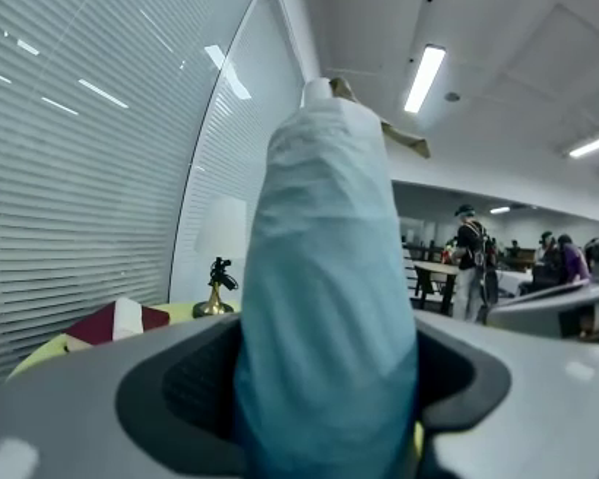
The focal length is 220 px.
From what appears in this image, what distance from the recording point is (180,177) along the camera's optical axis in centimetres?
72.5

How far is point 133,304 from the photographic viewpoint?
500 mm

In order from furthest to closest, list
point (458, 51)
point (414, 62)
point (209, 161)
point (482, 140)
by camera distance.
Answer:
point (482, 140)
point (414, 62)
point (458, 51)
point (209, 161)

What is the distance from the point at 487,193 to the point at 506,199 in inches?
18.27

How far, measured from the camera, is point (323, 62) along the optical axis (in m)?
2.284

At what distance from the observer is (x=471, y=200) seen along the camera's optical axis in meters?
3.771

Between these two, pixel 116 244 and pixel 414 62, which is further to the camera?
pixel 414 62

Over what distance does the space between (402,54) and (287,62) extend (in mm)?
2181

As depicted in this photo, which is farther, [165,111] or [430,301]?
[430,301]

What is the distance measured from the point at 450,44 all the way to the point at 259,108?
2.931m

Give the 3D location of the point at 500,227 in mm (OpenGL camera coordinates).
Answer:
(4285, 116, -3692)

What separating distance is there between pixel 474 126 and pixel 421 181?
63.27 inches

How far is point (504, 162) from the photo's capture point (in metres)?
3.049

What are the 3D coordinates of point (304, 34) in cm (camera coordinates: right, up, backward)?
(2.0, 180.4, -144.7)

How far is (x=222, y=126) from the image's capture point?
2.841 feet

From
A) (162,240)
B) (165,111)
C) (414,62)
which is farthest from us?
(414,62)

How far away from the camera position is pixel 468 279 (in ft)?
7.465

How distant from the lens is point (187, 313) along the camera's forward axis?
0.682 meters

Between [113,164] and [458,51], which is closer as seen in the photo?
[113,164]

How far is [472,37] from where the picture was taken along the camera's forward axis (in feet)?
5.193

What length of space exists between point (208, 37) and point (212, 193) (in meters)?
0.639

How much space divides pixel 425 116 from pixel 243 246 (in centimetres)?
426.9

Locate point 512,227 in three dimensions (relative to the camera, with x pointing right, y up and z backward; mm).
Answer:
(4595, 99, -3616)
